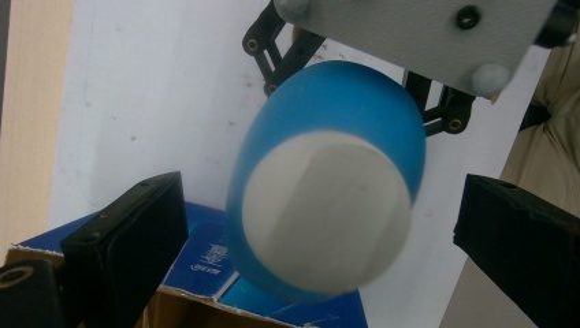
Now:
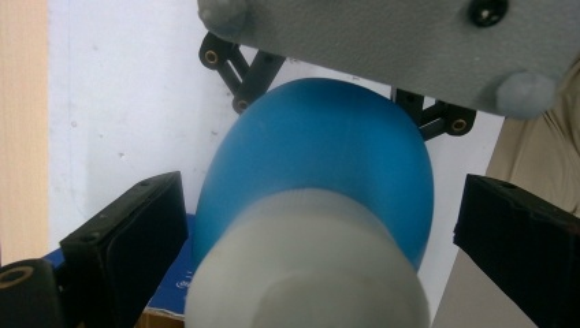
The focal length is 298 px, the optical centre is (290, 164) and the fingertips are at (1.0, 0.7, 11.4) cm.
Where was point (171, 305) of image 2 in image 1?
[186, 285]
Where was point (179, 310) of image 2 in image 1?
[194, 291]
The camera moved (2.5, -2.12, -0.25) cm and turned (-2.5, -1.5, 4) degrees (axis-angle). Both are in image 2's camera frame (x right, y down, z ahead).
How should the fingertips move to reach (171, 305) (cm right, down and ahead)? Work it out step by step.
Match in image 1: (186, 285)
Lens distortion: small
With the camera's turn undone = (186, 285) rotated by (2.5, 1.5, -4) degrees = (204, 276)
Disparity in x = 204 − 171 = 33 px
Pixels from centre = 204 − 290 = -86 px
Depth = (focal length × move right − pixels from centre × move ahead) / disparity = (298 × 2.5 − (-86) × (-0.25)) / 33 = (745 − 21.5) / 33 = 723.5 / 33 = 21.9 cm
Right of the camera = (x − centre x) × depth / focal length = (171 − 290) × 21.9 / 298 = -8.7 cm
Down from the camera = (y − centre y) × depth / focal length = (305 − 164) × 21.9 / 298 = 10.4 cm
From the fingertips = (right, down, depth) − fingertips = (-8.7, 10.4, 21.9) − (1.0, 0.7, 11.4) = (-9.7, 9.7, 10.5) cm
Between the fingers? no
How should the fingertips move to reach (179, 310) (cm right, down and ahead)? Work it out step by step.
Match in image 1: (194, 291)
Lens distortion: small
With the camera's turn undone = (194, 291) rotated by (2.5, 1.5, -4) degrees = (213, 281)
Disparity in x = 213 − 179 = 34 px
Pixels from centre = 213 − 290 = -77 px
Depth = (focal length × move right − pixels from centre × move ahead) / disparity = (298 × 2.5 − (-77) × (-0.25)) / 34 = (745 − 19.25) / 34 = 725.75 / 34 = 21.3 cm
Right of the camera = (x − centre x) × depth / focal length = (179 − 290) × 21.3 / 298 = -7.9 cm
Down from the camera = (y − centre y) × depth / focal length = (310 − 164) × 21.3 / 298 = 10.4 cm
From the fingertips = (right, down, depth) − fingertips = (-7.9, 10.4, 21.3) − (1.0, 0.7, 11.4) = (-8.9, 9.7, 9.9) cm
Between the fingers? no
